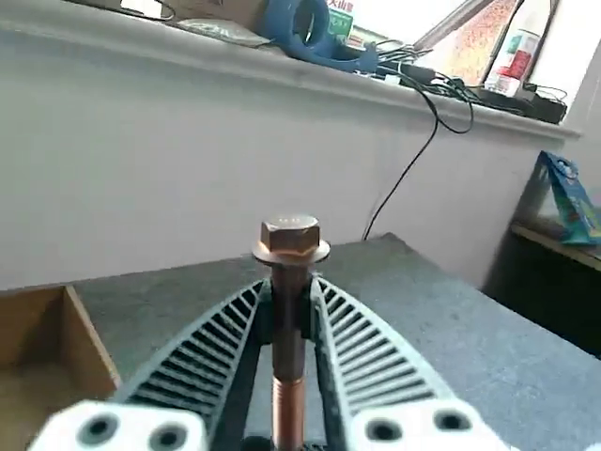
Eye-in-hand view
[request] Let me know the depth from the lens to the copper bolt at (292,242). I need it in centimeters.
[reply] About 11.3 cm.
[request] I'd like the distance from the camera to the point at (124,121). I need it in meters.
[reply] About 0.393 m.
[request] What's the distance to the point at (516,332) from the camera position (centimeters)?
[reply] About 56.2 cm.
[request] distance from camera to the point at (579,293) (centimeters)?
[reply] About 104.1 cm.
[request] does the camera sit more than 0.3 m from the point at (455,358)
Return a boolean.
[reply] True
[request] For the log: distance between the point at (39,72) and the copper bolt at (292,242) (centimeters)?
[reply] About 32.2 cm.
